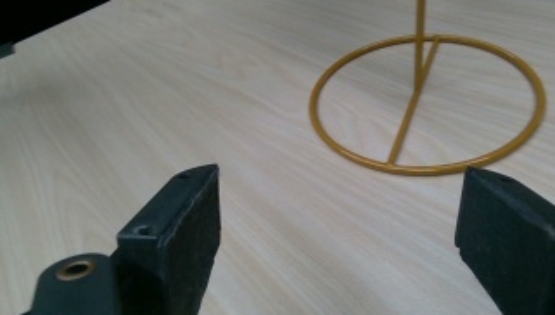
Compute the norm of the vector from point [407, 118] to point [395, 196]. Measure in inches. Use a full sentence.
The estimated distance from point [395, 196] to point [407, 118] is 2.6 inches.

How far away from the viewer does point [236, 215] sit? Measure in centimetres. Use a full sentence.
The depth of point [236, 215] is 23.3 centimetres.

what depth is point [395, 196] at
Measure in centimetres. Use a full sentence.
From where the picture was taken, point [395, 196] is about 21.3 centimetres away.

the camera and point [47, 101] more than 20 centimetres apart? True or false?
True

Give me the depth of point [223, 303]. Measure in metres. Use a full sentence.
The range from the camera to point [223, 303] is 0.193 metres.

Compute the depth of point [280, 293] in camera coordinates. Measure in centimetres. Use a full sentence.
Point [280, 293] has a depth from the camera of 18.9 centimetres.

